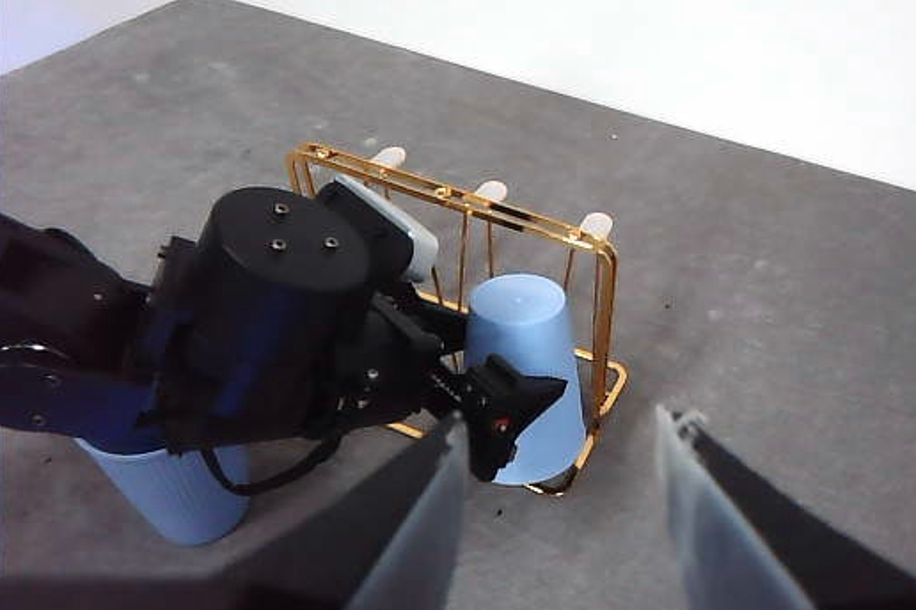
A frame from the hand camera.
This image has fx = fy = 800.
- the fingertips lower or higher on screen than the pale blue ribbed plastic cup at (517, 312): lower
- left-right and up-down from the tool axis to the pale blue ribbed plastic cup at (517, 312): 3 cm left / 10 cm down
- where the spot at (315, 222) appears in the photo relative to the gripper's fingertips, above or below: above
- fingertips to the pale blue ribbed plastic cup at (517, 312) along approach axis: 29 cm
